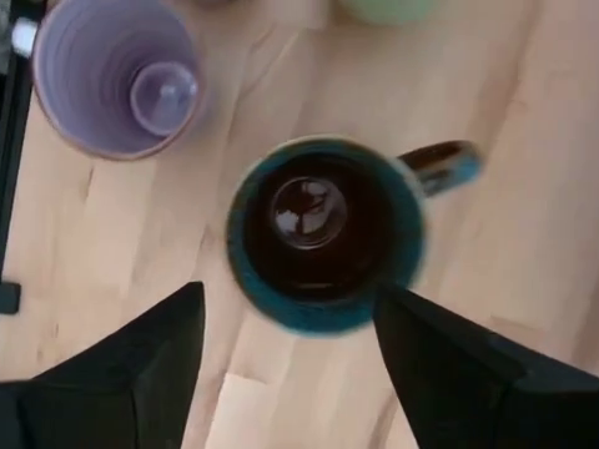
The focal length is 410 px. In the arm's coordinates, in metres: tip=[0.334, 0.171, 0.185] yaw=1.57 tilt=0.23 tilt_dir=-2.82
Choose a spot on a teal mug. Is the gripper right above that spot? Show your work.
Teal mug: pixel (328, 236)
Spot straight below the gripper: (289, 214)
Gap right in the picture ≈ 0.029 m
Gap up in the picture ≈ -0.016 m
Picture right, in the arm's axes = (cos(yaw), sin(yaw)) = (cos(1.57), sin(1.57)) = (0.001, 1.000)
Picture up, in the arm's axes = (-sin(yaw), cos(yaw)) = (-1.000, 0.001)
Move = gap right × picture right + gap up × picture up = 0.029 × (0.001, 1.000) + (-0.016) × (-1.000, 0.001) = (0.016, 0.029) m
Target = tip + move = (0.334, 0.171) + (0.016, 0.029) = (0.350, 0.200) m
Length of the move = √(0.016² + 0.029²) = 0.033 m
Lined up (within 0.02 m)? 0.033 ≥ 0.02, so no
